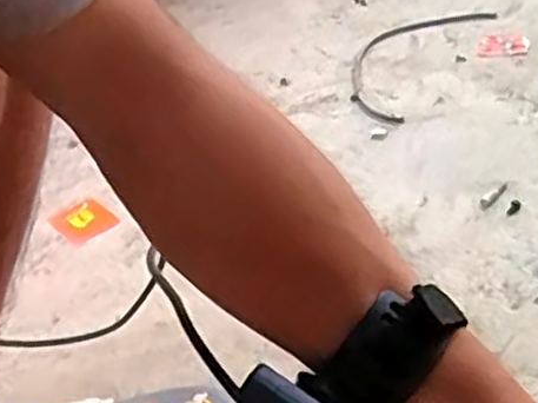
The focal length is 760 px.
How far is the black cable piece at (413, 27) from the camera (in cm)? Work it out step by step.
Edge pixels: (476, 11), (378, 121)
Physical size ≈ 19.9 cm
Apparent size = √((476 − 378)² + (121 − 11)²) = 147 px
Depth = focal length × physical size ÷ apparent size = 760 × 19.9 ÷ 147 = 102.9 cm
